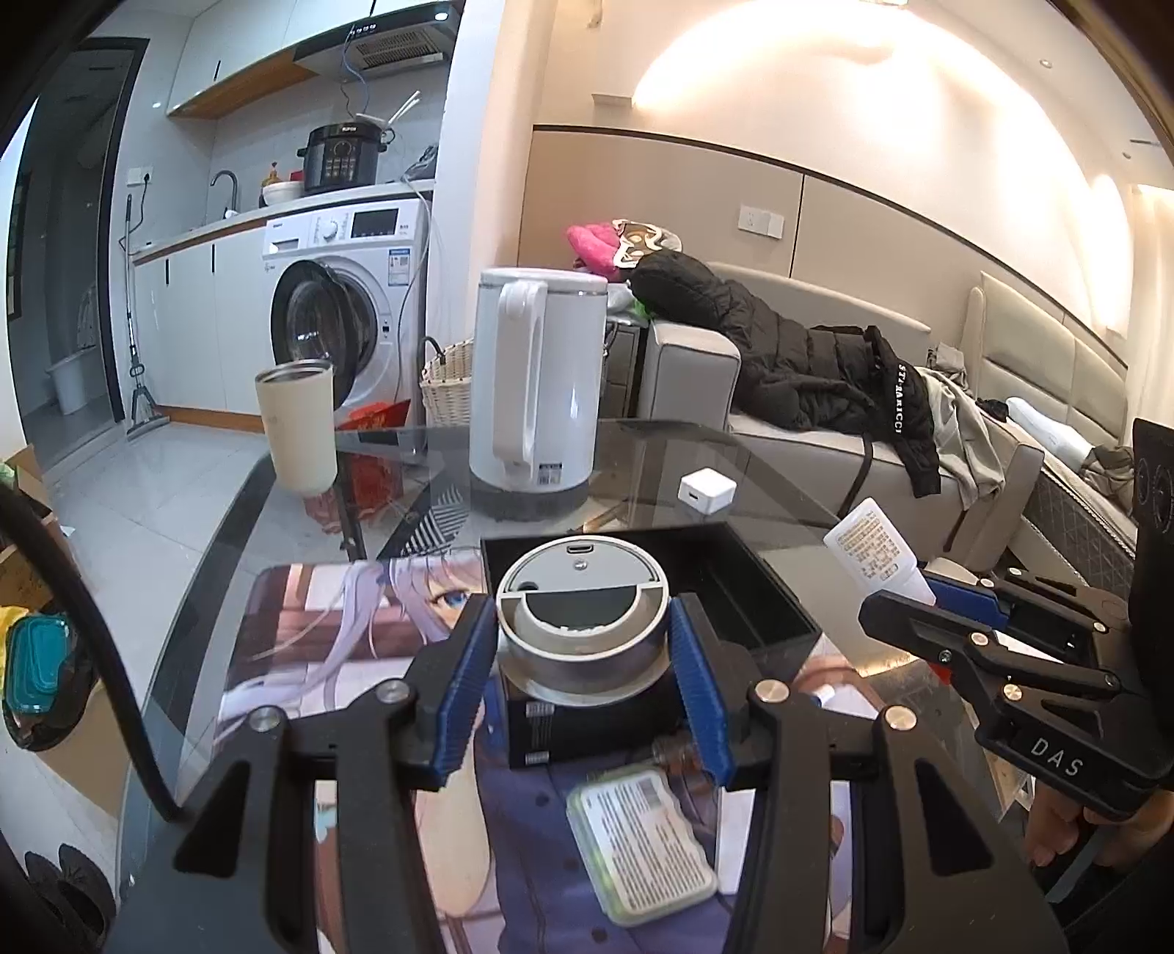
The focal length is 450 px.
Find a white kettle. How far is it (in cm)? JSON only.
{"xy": [540, 319], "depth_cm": 37.3}
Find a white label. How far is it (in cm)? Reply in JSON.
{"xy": [654, 859], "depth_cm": 15.2}
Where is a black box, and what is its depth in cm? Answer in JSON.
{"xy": [752, 607], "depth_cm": 27.9}
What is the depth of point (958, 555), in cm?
107.7
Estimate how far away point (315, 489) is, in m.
0.41
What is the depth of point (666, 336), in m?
0.97
